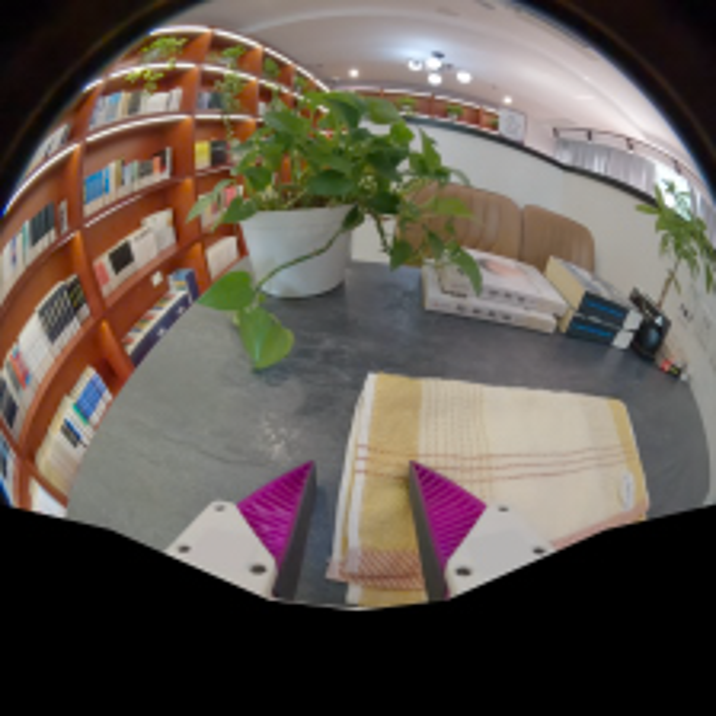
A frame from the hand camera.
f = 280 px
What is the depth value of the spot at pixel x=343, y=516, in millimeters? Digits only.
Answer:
163
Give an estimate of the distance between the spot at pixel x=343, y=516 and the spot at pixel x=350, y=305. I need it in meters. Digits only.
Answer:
0.274
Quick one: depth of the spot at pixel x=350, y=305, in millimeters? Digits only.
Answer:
374
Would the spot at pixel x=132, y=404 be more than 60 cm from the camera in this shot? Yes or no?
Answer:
no
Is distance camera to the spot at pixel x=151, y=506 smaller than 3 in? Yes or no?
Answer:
no
